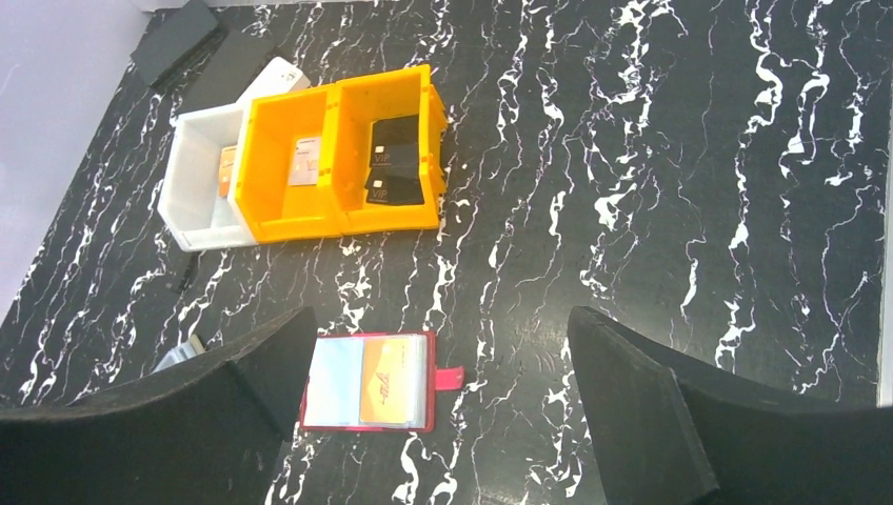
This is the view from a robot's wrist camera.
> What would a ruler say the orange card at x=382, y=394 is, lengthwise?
Approx. 9 centimeters
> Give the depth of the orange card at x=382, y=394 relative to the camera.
Approx. 48 centimeters
